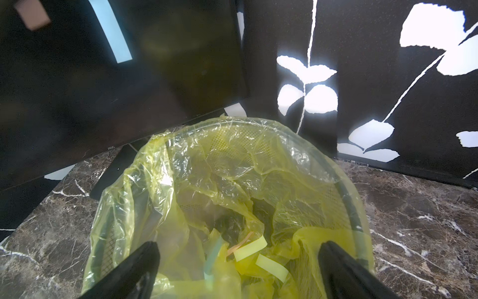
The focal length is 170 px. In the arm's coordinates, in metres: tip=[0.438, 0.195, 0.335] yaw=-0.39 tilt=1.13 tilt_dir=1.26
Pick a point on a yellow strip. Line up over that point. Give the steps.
Yellow strip: at (254, 246)
Where the gripper would land: (260, 280)
Gap right in the picture ≈ -0.006 m
Gap up in the picture ≈ 0.049 m
Picture right, in the arm's axes = (cos(yaw), sin(yaw)) = (cos(-0.39), sin(-0.39)) = (0.925, -0.380)
Picture up, in the arm's axes = (-sin(yaw), cos(yaw)) = (0.380, 0.925)
Move = gap right × picture right + gap up × picture up = -0.006 × (0.925, -0.380) + 0.049 × (0.380, 0.925) = (0.013, 0.048) m
Target = tip + move = (0.438, 0.195) + (0.013, 0.048) = (0.451, 0.243) m
Distance to move = √(0.013² + 0.048²) = 0.050 m
Already lined up (within 0.02 m)? 0.050 ≥ 0.02, so no
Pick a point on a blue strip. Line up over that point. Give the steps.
Blue strip: at (118, 44)
Where the gripper would land: (260, 280)
Gap right in the picture ≈ -0.155 m
Gap up in the picture ≈ 0.221 m
Picture right, in the arm's axes = (cos(yaw), sin(yaw)) = (cos(-0.39), sin(-0.39)) = (0.925, -0.380)
Picture up, in the arm's axes = (-sin(yaw), cos(yaw)) = (0.380, 0.925)
Move = gap right × picture right + gap up × picture up = -0.155 × (0.925, -0.380) + 0.221 × (0.380, 0.925) = (-0.059, 0.263) m
Target = tip + move = (0.438, 0.195) + (-0.059, 0.263) = (0.379, 0.458) m
Distance to move = √((-0.059)² + 0.263²) = 0.270 m
Already lined up (within 0.02 m)? 0.270 ≥ 0.02, so no
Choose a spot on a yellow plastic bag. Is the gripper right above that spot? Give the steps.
Yellow plastic bag: at (219, 180)
Where the gripper would land: (260, 280)
Gap right in the picture ≈ -0.053 m
Gap up in the picture ≈ 0.124 m
Picture right, in the arm's axes = (cos(yaw), sin(yaw)) = (cos(-0.39), sin(-0.39)) = (0.925, -0.380)
Picture up, in the arm's axes = (-sin(yaw), cos(yaw)) = (0.380, 0.925)
Move = gap right × picture right + gap up × picture up = -0.053 × (0.925, -0.380) + 0.124 × (0.380, 0.925) = (-0.002, 0.135) m
Target = tip + move = (0.438, 0.195) + (-0.002, 0.135) = (0.436, 0.330) m
Distance to move = √((-0.002)² + 0.135²) = 0.135 m
Lined up (within 0.02 m)? 0.135 ≥ 0.02, so no
